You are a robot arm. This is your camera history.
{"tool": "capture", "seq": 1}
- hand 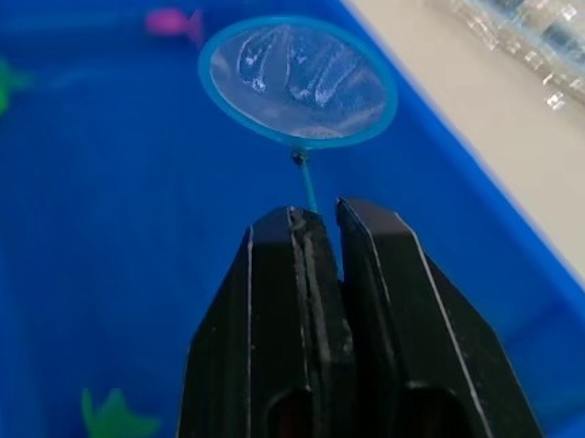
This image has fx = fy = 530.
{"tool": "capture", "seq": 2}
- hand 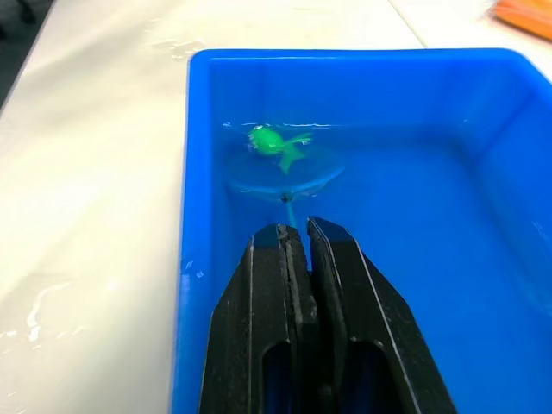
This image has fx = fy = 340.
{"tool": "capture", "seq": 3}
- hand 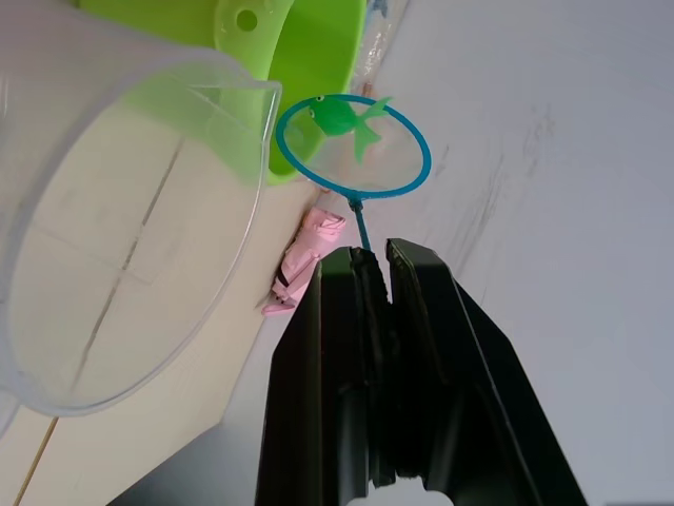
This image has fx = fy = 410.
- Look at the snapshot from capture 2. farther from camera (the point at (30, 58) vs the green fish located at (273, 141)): The point at (30, 58).
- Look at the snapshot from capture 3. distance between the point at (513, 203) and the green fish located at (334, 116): 481 mm.
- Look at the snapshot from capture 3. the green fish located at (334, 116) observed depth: 200 mm.
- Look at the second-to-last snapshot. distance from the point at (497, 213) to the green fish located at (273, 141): 142 mm.
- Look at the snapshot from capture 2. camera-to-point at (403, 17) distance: 391 mm.
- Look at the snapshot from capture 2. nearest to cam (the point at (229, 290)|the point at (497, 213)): The point at (229, 290).
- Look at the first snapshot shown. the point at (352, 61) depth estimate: 201 mm.
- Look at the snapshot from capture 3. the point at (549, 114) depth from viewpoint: 605 mm.
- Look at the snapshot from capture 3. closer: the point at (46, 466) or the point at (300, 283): The point at (46, 466).
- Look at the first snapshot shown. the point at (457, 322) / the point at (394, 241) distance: 14 mm.
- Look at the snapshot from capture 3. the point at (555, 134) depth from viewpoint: 601 mm.
